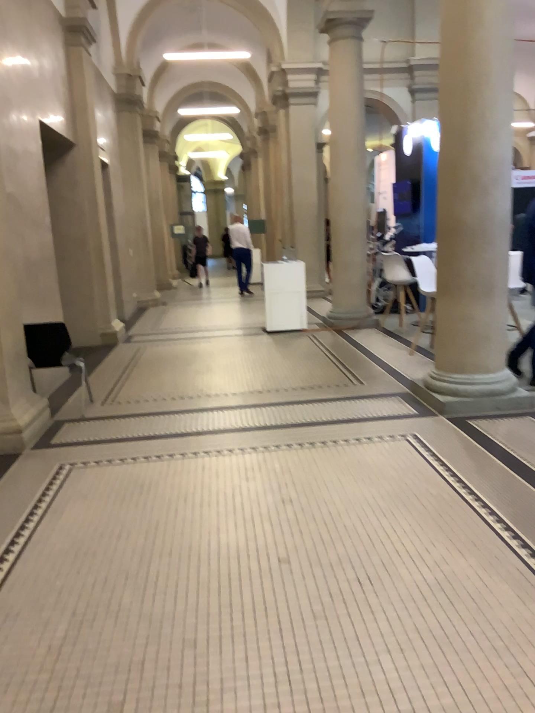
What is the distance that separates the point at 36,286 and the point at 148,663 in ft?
11.3

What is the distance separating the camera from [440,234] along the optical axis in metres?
4.47

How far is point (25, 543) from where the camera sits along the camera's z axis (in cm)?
294

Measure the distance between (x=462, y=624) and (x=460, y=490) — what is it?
1.15 meters

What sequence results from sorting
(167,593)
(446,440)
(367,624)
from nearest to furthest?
(367,624)
(167,593)
(446,440)

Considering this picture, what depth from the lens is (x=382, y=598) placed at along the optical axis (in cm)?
235

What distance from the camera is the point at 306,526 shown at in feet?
9.71

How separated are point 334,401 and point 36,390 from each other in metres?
2.37

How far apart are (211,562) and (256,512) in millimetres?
511

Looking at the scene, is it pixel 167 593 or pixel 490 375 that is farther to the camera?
pixel 490 375

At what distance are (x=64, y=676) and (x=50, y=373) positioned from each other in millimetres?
3084

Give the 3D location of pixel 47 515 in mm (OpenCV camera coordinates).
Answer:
(-1190, 906, 3223)

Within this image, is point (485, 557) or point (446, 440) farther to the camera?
point (446, 440)

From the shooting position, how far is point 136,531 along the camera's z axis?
9.79ft

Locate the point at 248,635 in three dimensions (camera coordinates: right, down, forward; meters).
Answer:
(-0.07, 1.05, 2.18)

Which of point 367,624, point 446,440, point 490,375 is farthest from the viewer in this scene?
point 490,375

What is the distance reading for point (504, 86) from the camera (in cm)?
420

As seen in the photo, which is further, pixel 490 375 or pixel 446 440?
pixel 490 375

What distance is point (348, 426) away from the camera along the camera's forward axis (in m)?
4.42

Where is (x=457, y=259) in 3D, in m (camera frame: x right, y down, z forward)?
(1.43, -0.67, 4.45)

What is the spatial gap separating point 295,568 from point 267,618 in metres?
0.36

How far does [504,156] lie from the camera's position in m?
4.26

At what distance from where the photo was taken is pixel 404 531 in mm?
2852
